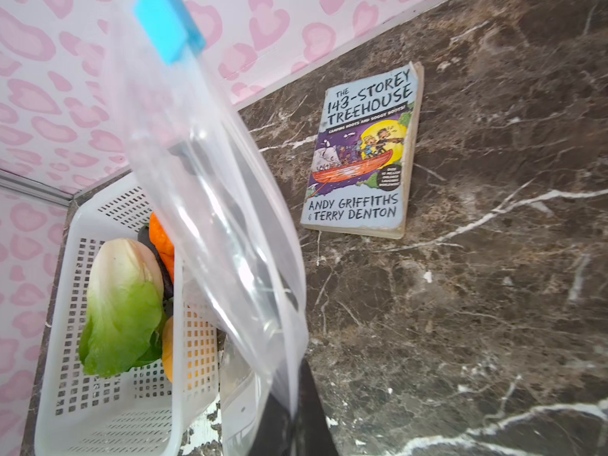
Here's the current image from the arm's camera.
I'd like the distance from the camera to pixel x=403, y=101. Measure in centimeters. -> The camera is separated from pixel x=403, y=101 by 31.6 centimeters.
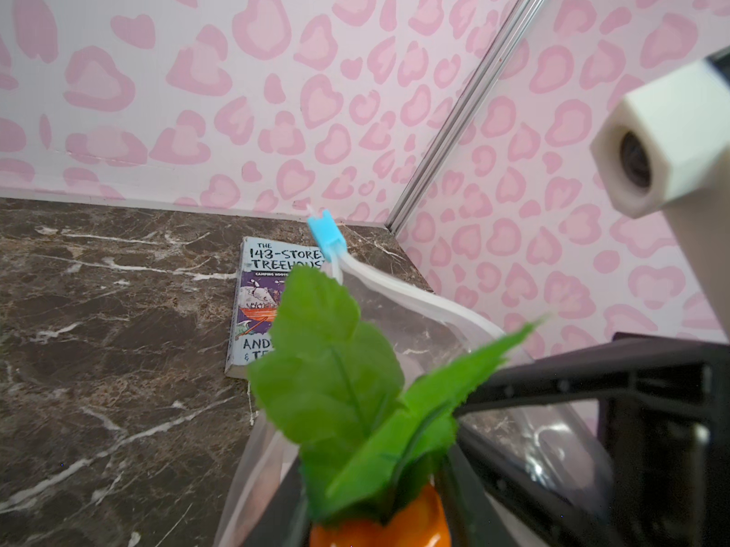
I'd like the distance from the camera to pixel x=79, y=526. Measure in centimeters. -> The camera is separated from pixel x=79, y=526 by 21.0 centimeters.
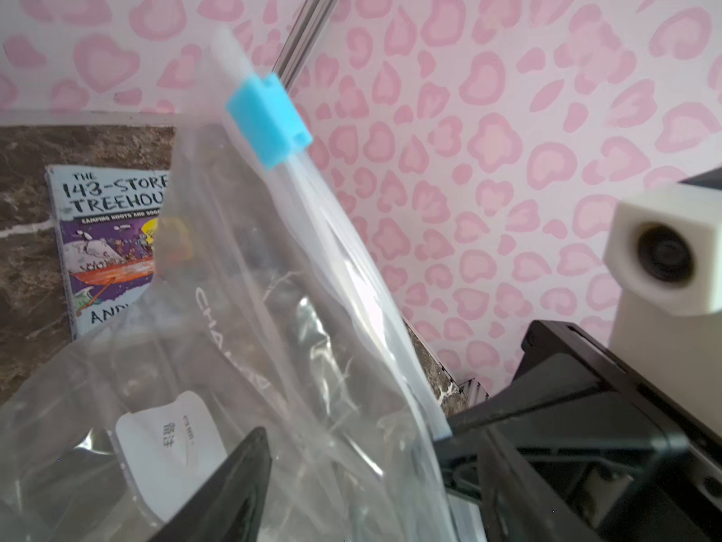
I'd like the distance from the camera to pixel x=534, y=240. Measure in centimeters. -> The camera is separated from pixel x=534, y=240 by 53.6 centimeters.
